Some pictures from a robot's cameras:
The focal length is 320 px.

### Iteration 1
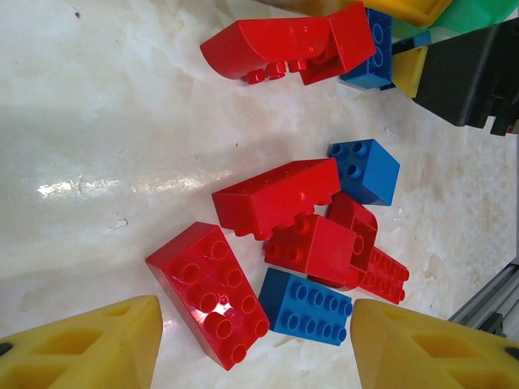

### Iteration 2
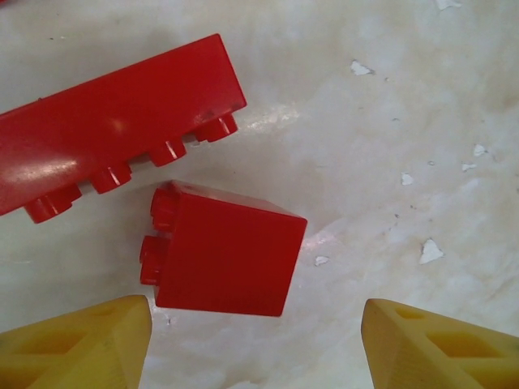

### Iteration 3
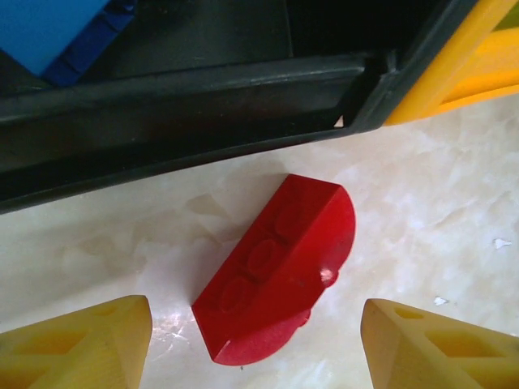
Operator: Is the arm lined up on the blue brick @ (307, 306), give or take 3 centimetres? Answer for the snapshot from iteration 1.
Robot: nope
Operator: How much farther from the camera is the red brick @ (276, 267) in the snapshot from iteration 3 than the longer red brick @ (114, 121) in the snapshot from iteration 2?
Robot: 2 centimetres
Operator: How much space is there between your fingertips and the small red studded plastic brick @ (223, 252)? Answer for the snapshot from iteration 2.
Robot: 2 centimetres
